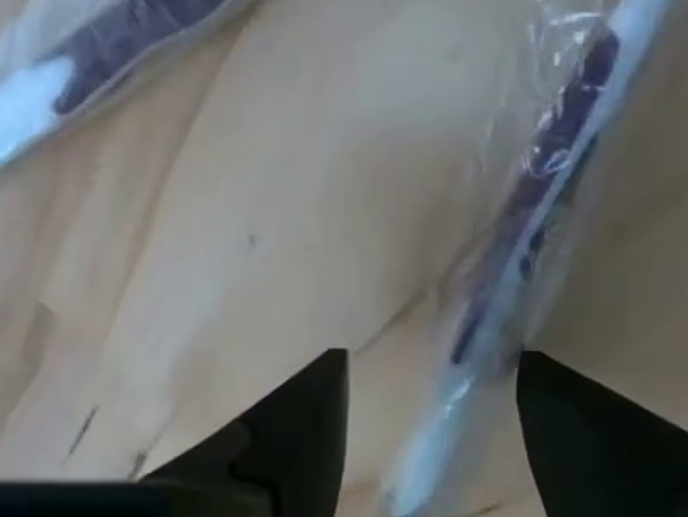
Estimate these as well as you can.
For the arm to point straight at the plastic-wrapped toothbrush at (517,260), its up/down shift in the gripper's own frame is 22 millimetres up.
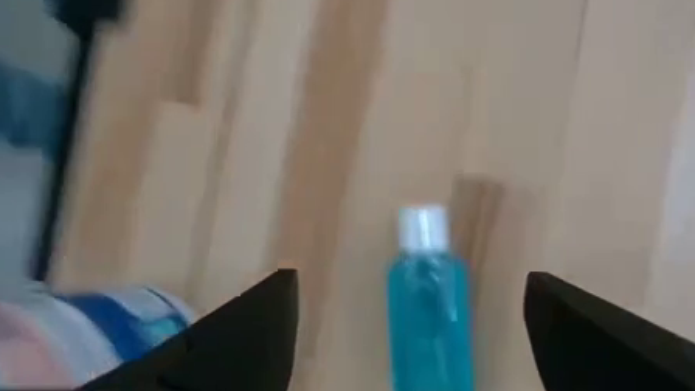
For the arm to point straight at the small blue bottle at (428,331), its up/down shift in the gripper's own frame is 70 millimetres down.
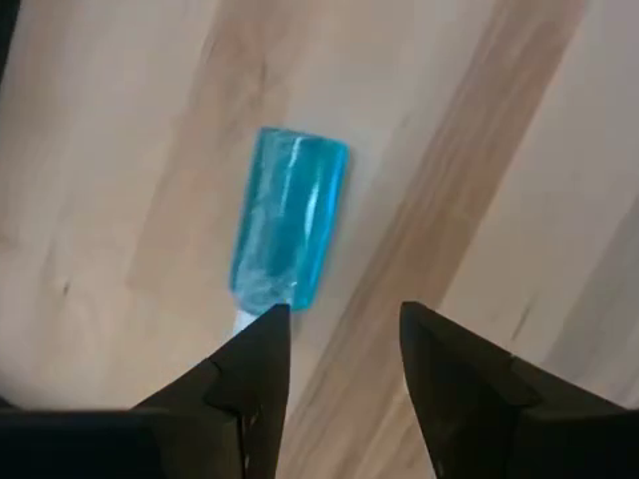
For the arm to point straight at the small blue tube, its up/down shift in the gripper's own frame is 9 millimetres up.
